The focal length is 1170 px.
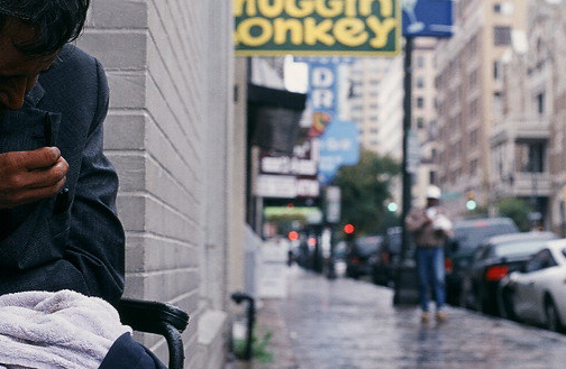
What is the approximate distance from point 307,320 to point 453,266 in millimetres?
9307

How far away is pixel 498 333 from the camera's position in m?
13.9

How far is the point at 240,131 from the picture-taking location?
12.3 m

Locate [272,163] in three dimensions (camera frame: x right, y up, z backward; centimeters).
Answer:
(-25, 49, -2697)

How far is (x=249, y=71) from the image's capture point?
15.2m

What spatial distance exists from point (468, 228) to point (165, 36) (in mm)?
23400

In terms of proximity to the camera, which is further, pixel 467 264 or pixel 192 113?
pixel 467 264

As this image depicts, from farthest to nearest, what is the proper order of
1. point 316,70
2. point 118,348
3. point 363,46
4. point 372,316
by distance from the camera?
point 316,70
point 372,316
point 363,46
point 118,348

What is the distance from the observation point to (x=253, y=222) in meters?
21.8

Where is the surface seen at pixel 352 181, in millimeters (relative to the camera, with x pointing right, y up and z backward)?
(4429, 215, -74945)

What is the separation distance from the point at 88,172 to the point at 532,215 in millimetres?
75388

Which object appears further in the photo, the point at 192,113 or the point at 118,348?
the point at 192,113

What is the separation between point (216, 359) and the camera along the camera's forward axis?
665 cm

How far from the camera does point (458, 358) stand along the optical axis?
10.6 meters

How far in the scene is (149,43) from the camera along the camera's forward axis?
3198 mm

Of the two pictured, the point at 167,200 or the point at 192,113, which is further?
the point at 192,113

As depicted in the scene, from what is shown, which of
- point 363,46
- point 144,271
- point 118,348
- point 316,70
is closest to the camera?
point 118,348

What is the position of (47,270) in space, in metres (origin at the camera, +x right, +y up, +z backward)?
(-0.39, -0.14, -1.92)

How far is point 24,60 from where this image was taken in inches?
66.0

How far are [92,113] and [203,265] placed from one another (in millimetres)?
4990

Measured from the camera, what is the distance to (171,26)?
12.6ft

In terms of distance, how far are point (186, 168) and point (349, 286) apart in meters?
29.4

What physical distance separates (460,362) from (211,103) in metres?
4.02
